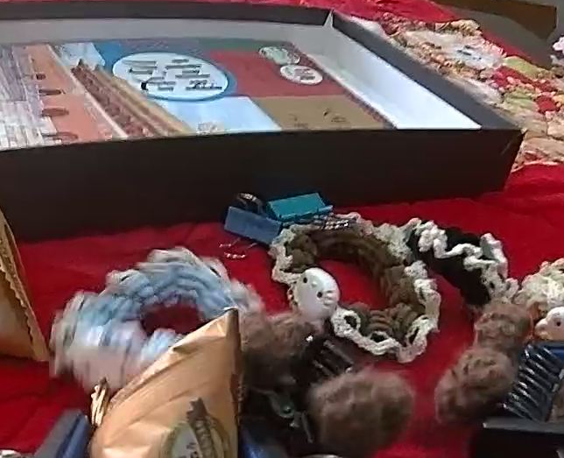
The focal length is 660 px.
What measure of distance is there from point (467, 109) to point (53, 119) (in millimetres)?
245

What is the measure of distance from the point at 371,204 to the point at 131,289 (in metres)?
0.15

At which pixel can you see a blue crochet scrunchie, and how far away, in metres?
(151, 312), 0.219 metres

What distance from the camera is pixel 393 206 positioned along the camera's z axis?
1.088 ft

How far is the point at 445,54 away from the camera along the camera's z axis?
606mm

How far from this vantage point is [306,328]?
6.65 inches

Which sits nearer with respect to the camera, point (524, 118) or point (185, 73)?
point (185, 73)

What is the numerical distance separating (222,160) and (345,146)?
0.203ft

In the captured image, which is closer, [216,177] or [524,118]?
[216,177]

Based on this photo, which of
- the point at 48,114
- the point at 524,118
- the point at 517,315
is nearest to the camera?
the point at 517,315

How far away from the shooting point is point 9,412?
0.573ft

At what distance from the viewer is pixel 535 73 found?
2.073 ft

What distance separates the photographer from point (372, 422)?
15.0 centimetres

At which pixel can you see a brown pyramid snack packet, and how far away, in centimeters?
(169, 426), 12.7 centimeters

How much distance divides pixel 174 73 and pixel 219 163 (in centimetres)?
16.0

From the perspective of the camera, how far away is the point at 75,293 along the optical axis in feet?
0.75

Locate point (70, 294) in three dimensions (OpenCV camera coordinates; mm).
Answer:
(-76, 23, 226)

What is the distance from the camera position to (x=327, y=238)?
27.7 centimetres

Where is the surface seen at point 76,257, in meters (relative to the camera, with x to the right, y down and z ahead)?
(-0.079, 0.011, 0.244)

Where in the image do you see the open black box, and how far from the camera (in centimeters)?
(204, 172), 26.8 centimeters
